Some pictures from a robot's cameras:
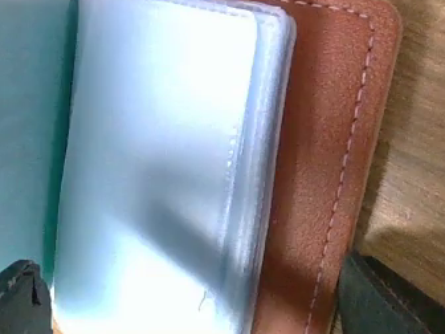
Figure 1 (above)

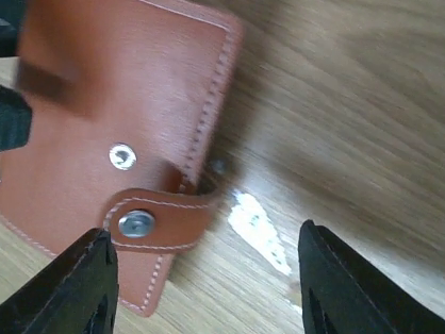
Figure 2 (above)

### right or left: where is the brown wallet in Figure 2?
left

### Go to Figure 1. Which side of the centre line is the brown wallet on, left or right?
right

